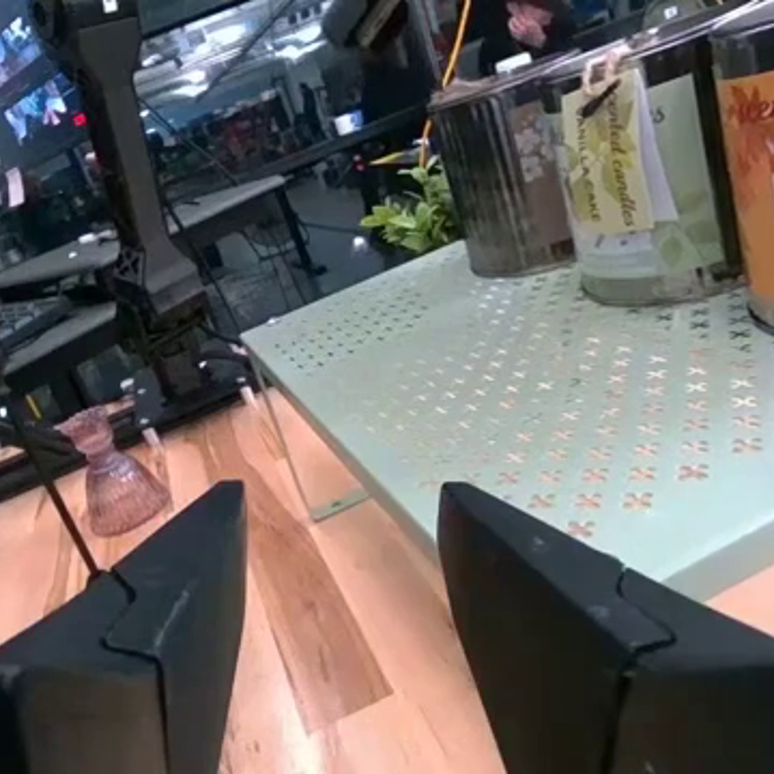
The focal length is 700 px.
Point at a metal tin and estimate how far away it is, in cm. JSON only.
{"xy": [486, 110], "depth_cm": 31.7}
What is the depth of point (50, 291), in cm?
125.9
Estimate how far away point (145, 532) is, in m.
0.538
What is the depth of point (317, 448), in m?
0.562
